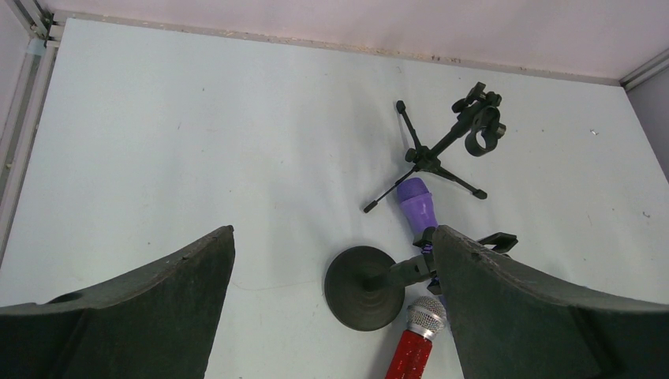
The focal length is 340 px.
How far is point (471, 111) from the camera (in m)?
0.39
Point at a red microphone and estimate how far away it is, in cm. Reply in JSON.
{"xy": [426, 312], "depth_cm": 42.0}
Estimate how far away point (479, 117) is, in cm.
37.5
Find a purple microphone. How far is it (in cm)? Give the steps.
Location: (414, 197)
Opposite edges: (402, 210), (432, 199)
Apparent size = √((432 - 402)² + (210 - 199)²) = 32 px
True size ≈ 4.5 cm
Depth = focal length × true size / apparent size = 340 × 4.5 / 32 = 47.8 cm
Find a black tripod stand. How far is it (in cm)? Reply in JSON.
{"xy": [477, 110], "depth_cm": 38.4}
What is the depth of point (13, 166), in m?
0.42
